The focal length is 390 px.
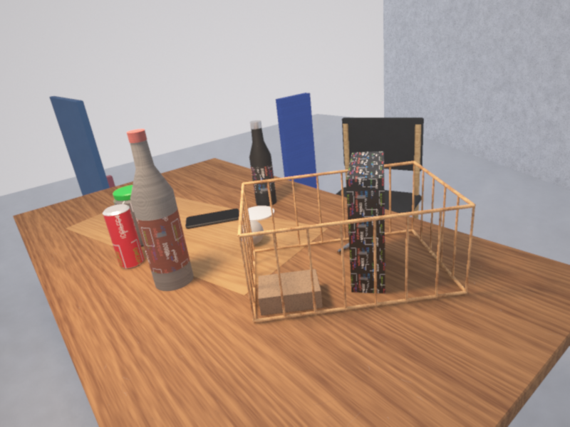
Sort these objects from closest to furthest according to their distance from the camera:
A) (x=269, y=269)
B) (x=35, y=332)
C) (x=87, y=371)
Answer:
(x=87, y=371), (x=269, y=269), (x=35, y=332)

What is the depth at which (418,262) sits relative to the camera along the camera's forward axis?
751 millimetres

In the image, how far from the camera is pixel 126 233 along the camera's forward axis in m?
0.819

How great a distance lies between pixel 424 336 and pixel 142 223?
19.69 inches

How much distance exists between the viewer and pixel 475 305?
62.1 centimetres

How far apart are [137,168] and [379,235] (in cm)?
42.5

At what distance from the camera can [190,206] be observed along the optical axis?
3.803ft

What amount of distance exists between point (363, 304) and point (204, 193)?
74.6 cm

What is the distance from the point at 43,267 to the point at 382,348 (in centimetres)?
77.8

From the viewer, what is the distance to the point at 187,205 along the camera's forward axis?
116.8 centimetres

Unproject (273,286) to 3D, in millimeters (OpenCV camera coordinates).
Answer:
(-20, 124, 667)

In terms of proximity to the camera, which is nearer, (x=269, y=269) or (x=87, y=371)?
(x=87, y=371)

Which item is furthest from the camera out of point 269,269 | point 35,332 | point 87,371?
point 35,332

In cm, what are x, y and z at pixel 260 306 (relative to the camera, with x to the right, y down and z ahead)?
(-4.0, 15.3, 64.7)

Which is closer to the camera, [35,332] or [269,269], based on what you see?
[269,269]

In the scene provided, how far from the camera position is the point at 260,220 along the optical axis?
1.009 metres

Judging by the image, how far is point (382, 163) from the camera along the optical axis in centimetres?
65.5

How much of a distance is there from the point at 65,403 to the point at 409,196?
5.919 feet

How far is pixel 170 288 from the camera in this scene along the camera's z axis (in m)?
0.751

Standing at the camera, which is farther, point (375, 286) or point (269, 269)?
point (269, 269)

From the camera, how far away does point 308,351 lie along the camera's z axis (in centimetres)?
56.9

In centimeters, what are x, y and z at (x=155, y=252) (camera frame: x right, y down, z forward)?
(-23.7, 7.1, 72.0)

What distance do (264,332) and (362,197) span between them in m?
0.261
